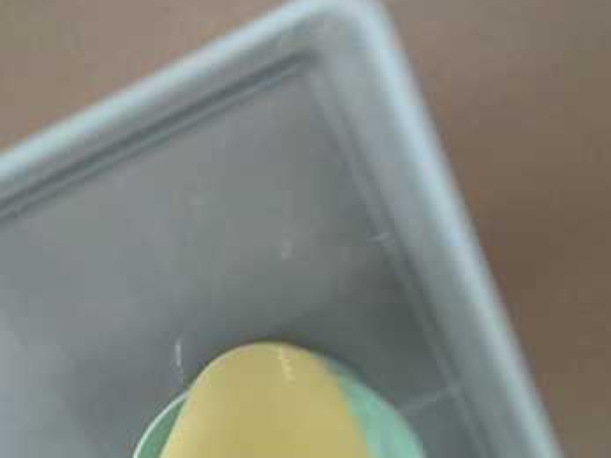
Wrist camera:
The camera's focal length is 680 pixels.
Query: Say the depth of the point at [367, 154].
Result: 28.1 cm
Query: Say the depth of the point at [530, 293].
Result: 29.9 cm
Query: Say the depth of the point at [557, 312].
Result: 30.1 cm
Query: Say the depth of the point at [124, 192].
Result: 27.9 cm
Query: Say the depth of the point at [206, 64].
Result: 26.9 cm
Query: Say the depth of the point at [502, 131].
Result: 28.2 cm
